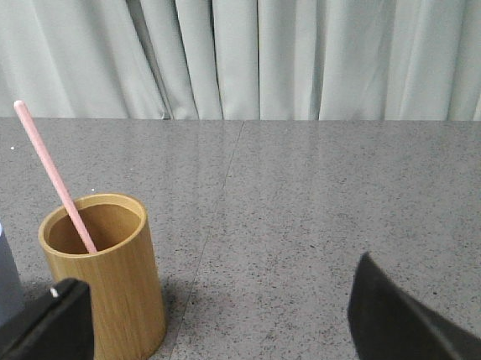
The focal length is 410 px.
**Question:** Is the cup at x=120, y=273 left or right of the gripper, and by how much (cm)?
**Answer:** 7.0 to the left

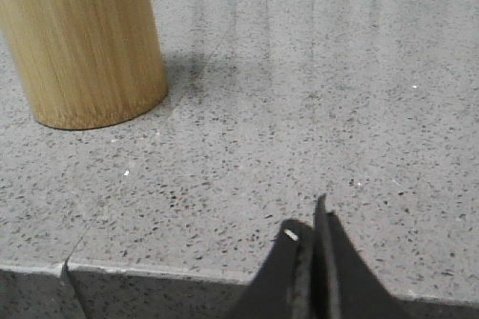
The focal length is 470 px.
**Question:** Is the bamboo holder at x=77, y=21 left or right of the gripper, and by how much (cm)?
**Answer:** 11.8 to the left

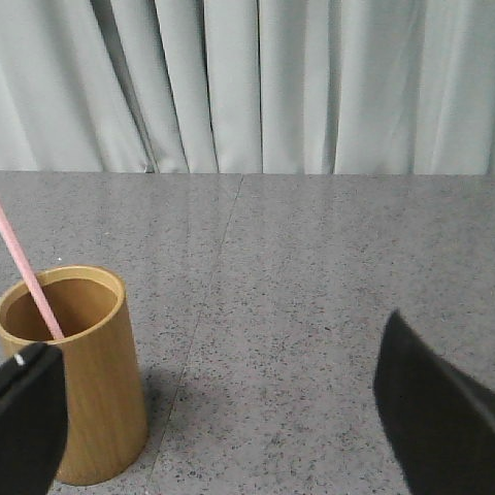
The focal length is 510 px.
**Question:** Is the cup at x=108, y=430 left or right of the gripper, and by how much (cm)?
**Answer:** 6.9 to the left

